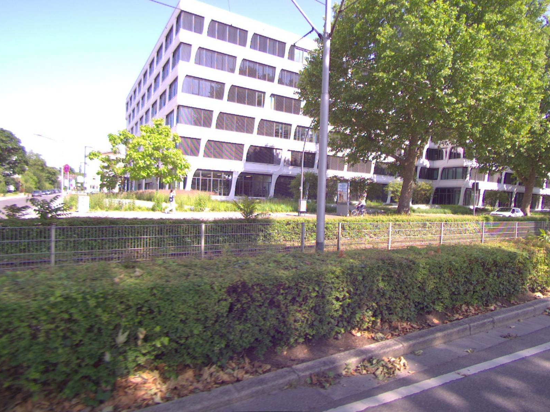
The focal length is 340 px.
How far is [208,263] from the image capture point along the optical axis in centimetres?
741

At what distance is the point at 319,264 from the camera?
12.0 ft

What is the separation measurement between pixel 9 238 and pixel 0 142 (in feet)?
297

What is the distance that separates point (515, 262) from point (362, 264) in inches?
138

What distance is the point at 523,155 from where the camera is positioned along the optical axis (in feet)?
139

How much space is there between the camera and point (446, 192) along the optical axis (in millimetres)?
61579

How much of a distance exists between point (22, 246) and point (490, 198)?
61850 millimetres

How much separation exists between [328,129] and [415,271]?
475 cm

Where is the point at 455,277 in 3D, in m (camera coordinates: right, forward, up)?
(2.49, 4.69, -0.94)

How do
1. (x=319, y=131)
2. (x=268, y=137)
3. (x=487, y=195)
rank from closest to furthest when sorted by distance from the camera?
(x=319, y=131)
(x=268, y=137)
(x=487, y=195)

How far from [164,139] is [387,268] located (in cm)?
2682

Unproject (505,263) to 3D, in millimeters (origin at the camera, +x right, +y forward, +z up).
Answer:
(3697, 5444, -888)

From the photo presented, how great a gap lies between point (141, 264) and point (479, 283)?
243 inches

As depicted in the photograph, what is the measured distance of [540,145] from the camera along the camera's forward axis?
37.8 meters

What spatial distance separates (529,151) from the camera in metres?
38.5

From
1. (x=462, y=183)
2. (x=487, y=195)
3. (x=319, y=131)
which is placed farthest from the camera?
(x=462, y=183)

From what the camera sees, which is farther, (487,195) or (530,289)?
(487,195)

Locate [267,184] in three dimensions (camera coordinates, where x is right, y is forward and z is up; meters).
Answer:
(-1.03, 46.52, 2.89)

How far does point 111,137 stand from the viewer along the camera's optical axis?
3230 centimetres

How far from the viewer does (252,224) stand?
1100 centimetres

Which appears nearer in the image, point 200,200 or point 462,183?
point 200,200

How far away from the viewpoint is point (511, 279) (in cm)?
558
